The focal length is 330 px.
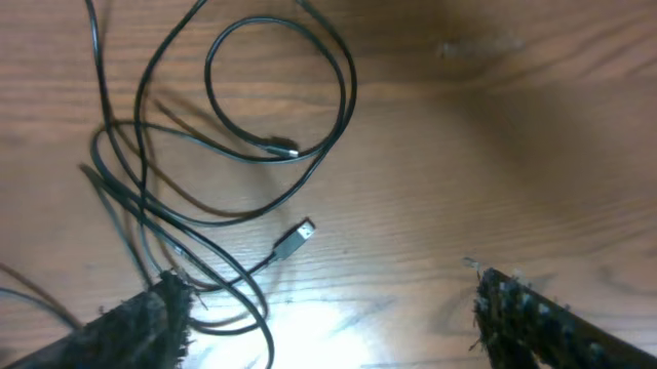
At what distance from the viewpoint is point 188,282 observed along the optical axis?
0.295 metres

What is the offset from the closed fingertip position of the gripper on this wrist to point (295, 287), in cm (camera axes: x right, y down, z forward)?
(-2.7, 6.0, 20.7)

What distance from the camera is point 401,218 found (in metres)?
0.307

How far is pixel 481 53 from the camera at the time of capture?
309mm

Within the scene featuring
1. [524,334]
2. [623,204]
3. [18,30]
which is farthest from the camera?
[623,204]

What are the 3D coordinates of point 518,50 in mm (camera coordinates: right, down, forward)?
(182, -125, 311)

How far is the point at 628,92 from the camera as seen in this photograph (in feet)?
1.048

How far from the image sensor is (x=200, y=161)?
0.962 ft

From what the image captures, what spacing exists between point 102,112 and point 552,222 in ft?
1.393

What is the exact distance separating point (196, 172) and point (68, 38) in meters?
0.158

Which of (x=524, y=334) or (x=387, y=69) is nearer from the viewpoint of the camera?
(x=524, y=334)

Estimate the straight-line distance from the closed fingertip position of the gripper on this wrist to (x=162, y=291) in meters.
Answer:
0.043

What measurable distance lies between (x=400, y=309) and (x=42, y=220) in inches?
12.86

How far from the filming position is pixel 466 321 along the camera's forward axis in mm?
313

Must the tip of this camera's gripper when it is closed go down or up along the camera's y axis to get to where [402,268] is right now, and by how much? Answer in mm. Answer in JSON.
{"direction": "down", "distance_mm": 44}

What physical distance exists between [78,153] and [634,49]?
52.4 centimetres

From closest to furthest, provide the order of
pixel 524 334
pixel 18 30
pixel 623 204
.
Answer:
pixel 524 334
pixel 18 30
pixel 623 204

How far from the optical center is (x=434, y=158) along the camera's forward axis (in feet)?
1.009

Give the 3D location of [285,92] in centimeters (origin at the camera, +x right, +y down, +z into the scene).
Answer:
(-3.5, -8.1, 29.7)

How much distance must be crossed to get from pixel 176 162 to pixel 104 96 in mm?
83

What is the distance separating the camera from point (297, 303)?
30.2 cm

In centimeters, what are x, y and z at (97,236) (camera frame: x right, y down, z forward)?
(-20.0, 4.6, 28.8)

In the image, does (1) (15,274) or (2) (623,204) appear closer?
(1) (15,274)

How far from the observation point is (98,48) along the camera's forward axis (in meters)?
0.284

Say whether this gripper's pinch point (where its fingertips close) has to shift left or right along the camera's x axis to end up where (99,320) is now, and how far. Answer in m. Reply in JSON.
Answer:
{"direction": "left", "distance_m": 0.046}

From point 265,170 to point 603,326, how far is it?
0.359 meters

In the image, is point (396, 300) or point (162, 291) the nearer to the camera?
point (162, 291)
